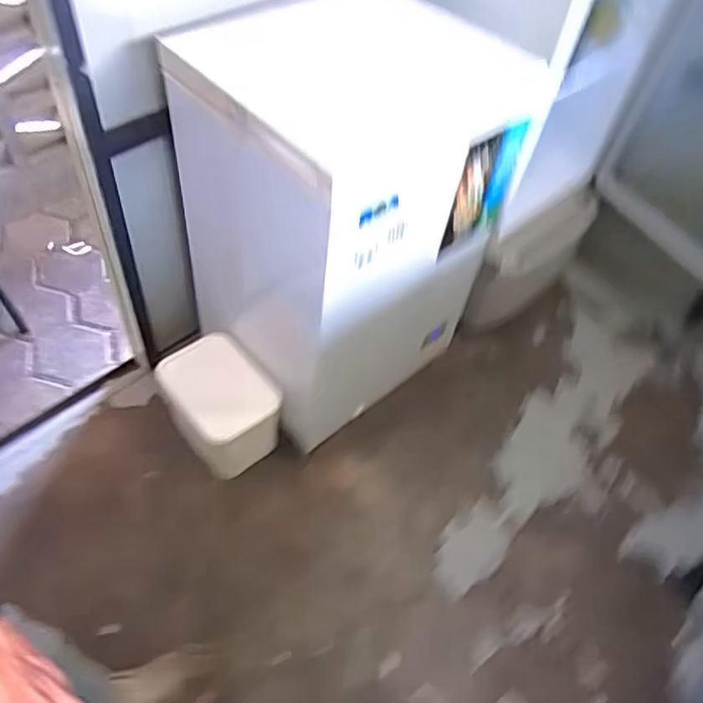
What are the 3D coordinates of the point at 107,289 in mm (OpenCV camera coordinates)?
(-821, -207, 2034)

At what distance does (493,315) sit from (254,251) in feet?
2.417

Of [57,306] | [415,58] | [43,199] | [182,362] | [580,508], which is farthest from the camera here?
[43,199]

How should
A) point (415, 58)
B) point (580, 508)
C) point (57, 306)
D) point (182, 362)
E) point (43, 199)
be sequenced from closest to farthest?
1. point (415, 58)
2. point (182, 362)
3. point (580, 508)
4. point (57, 306)
5. point (43, 199)

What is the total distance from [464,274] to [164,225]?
2.538 feet

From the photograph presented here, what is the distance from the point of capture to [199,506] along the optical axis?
4.832 feet

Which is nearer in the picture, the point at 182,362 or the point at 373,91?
the point at 373,91

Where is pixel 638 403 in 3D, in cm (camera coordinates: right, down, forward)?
(84.4, 15.4, 177.5)

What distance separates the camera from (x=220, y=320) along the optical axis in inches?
66.58

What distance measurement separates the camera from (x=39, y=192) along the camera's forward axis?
2112 millimetres

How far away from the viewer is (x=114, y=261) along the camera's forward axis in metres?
1.415

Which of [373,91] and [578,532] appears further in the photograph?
[578,532]

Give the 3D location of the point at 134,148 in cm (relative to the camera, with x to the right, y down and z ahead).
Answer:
(-43.3, -40.5, 120.5)

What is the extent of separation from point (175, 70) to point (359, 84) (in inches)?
15.82

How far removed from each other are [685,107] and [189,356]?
1652 mm

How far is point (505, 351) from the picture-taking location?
183.1cm

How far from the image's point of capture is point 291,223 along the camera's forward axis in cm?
138.2

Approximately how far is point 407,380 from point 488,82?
0.790 meters

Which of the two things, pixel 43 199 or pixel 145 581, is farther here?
pixel 43 199

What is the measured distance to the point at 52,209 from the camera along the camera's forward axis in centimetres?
216.5

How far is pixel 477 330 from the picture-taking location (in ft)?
5.923

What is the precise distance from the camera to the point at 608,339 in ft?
6.559

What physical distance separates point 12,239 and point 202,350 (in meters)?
1.061
